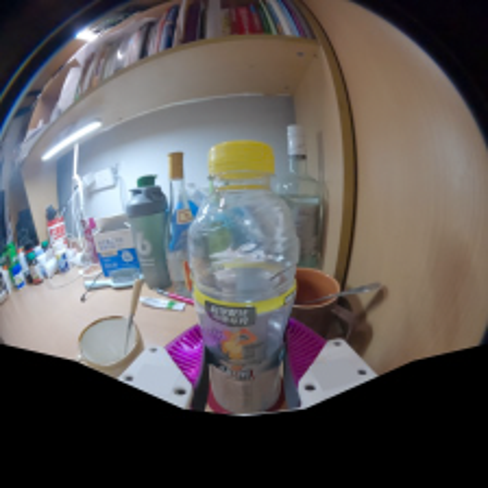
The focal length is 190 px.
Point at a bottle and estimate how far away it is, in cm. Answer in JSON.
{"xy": [242, 240], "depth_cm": 7.8}
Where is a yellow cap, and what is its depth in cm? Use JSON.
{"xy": [253, 153], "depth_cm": 8.1}
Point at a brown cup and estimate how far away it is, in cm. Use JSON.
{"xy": [321, 316], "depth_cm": 20.2}
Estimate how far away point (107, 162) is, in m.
0.573
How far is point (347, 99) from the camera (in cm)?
18.4
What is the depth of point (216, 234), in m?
0.079
